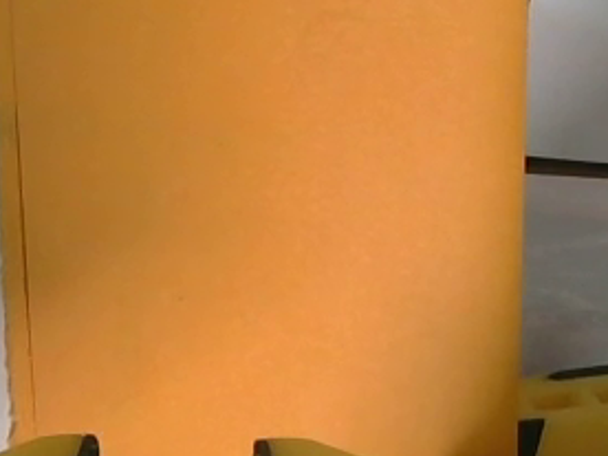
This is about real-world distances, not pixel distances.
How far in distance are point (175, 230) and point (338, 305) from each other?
3.5 centimetres

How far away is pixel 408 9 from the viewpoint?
0.458 feet

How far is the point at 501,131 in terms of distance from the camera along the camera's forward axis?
0.155 meters

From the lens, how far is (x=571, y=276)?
0.229m

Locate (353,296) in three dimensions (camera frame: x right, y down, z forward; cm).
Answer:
(0.8, 1.1, 14.7)

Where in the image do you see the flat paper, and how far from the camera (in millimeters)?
(258, 177), 130 millimeters

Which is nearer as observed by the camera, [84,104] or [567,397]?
[84,104]

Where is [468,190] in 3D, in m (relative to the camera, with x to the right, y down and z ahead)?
(0.028, -0.007, 0.155)

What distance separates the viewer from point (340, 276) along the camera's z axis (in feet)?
0.474

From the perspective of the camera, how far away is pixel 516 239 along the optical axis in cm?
16.3

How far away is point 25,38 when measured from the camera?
10.2cm

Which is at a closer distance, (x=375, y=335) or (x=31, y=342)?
(x=31, y=342)

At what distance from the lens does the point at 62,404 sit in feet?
0.377

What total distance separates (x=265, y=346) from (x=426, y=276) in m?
0.033

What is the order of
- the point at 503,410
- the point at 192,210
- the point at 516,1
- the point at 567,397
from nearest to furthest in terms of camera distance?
1. the point at 192,210
2. the point at 516,1
3. the point at 503,410
4. the point at 567,397

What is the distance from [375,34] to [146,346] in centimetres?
5.9

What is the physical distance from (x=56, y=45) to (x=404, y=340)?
81mm

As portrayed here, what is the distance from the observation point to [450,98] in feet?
0.487
